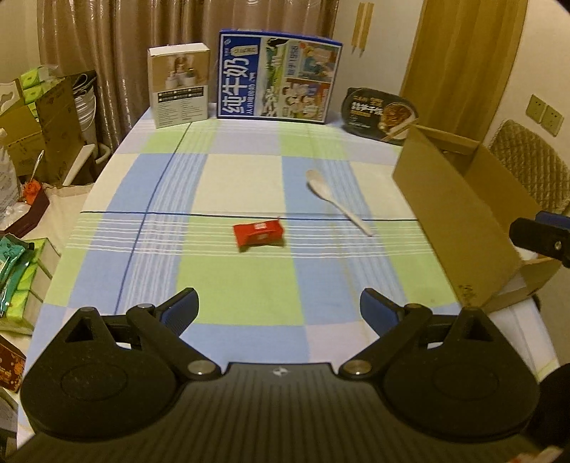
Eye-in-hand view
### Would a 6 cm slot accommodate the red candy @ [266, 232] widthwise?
Yes

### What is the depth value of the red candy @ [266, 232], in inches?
13.6 in

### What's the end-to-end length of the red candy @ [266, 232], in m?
0.063 m

